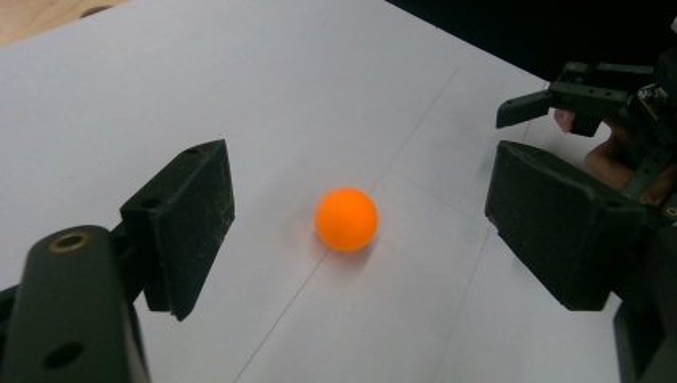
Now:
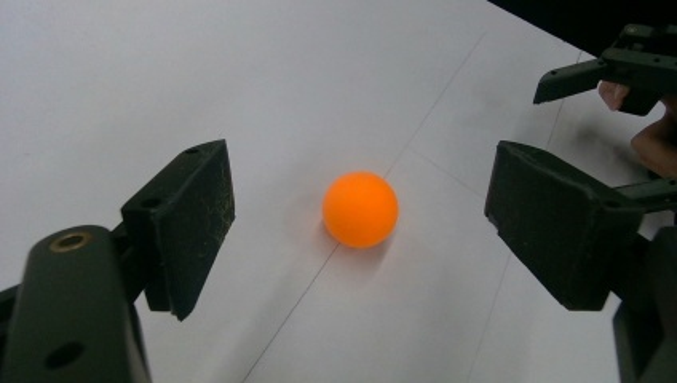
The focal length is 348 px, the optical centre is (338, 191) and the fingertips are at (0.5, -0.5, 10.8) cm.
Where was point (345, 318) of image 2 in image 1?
[334, 312]
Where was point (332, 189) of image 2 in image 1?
[322, 201]
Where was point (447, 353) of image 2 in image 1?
[423, 344]
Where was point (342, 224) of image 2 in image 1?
[332, 231]
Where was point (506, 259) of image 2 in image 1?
[476, 263]
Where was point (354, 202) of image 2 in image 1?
[340, 212]
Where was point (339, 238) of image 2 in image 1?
[329, 244]
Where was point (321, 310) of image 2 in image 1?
[313, 306]
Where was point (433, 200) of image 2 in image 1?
[411, 212]
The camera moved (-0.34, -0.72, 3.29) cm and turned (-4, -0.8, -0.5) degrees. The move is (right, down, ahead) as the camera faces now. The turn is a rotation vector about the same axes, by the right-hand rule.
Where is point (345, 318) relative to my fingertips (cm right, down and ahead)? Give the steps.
Same point in image 1: (334, 312)
Lens distortion: small
Without the rotation = (334, 312) rotated by (4, 0.8, 0.5) degrees = (338, 285)
Shift in y = 285 - 318 = -33 px
Pixels from centre = 285 - 191 = 94 px
Depth = (focal length · move down - pixels from centre · move ahead) / shift = (348 · (-0.72) - 94 · 3.29) / (-33) = (-250.56 - 309.26) / (-33) = -559.82 / (-33) = 17.0 cm
Right of the camera = (x - centre x) · depth / focal length = (345 - 338) · 17.0 / 348 = 0.3 cm
Down from the camera = (y - centre y) · depth / focal length = (318 - 191) · 17.0 / 348 = 6.2 cm
Offset = (right, down, depth) - fingertips = (0.3, 6.2, 17.0) - (0.5, -0.5, 10.8) = (-0.2, 6.7, 6.2) cm
Between the fingers? no
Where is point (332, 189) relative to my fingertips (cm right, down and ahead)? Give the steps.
Same point in image 1: (322, 201)
Lens distortion: small
Without the rotation = (322, 201) rotated by (4, 0.8, 0.5) degrees = (327, 177)
Shift in y = 177 - 189 = -12 px
Pixels from centre = 177 - 191 = -14 px
Depth = (focal length · move down - pixels from centre · move ahead) / shift = (348 · (-0.72) - (-14) · 3.29) / (-12) = (-250.56 - (-46.06)) / (-12) = -204.5 / (-12) = 17.0 cm
Right of the camera = (x - centre x) · depth / focal length = (332 - 338) · 17.0 / 348 = -0.3 cm
Down from the camera = (y - centre y) · depth / focal length = (189 - 191) · 17.0 / 348 = -0.1 cm
Offset = (right, down, depth) - fingertips = (-0.3, -0.1, 17.0) - (0.5, -0.5, 10.8) = (-0.8, 0.4, 6.2) cm
Between the fingers? no
